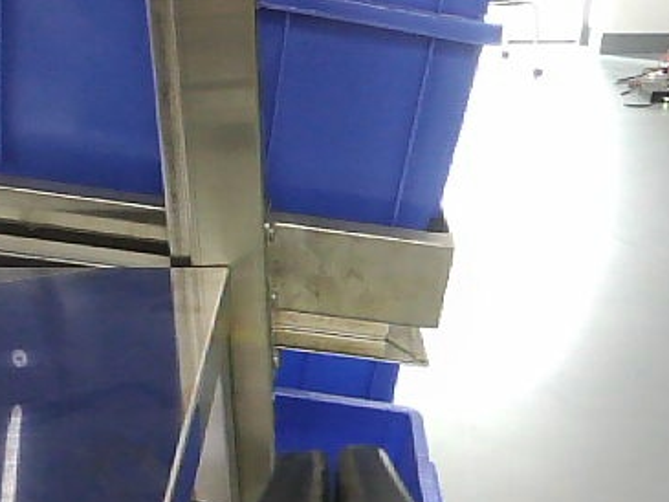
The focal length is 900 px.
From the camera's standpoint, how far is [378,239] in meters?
0.654

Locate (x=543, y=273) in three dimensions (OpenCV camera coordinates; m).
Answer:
(0.670, 0.072, 2.899)

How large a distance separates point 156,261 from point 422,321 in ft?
0.670

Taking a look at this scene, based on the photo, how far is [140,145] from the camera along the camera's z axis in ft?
2.149

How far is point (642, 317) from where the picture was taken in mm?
2631

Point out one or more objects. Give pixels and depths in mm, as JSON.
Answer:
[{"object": "blue bin", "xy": [349, 431], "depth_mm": 1305}]

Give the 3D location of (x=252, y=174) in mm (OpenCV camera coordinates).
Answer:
(-52, -49, 578)

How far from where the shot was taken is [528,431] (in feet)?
6.971

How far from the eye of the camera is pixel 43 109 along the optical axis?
25.50 inches

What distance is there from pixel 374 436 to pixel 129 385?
0.893 meters

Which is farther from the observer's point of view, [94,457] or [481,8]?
[481,8]

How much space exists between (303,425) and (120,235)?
69.0cm

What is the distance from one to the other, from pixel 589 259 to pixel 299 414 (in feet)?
6.464

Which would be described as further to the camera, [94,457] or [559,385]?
[559,385]

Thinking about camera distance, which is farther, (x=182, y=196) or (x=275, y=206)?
(x=275, y=206)

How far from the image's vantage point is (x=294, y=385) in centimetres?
126.0

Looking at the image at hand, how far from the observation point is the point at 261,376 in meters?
0.635

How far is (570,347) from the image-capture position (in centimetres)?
247.7
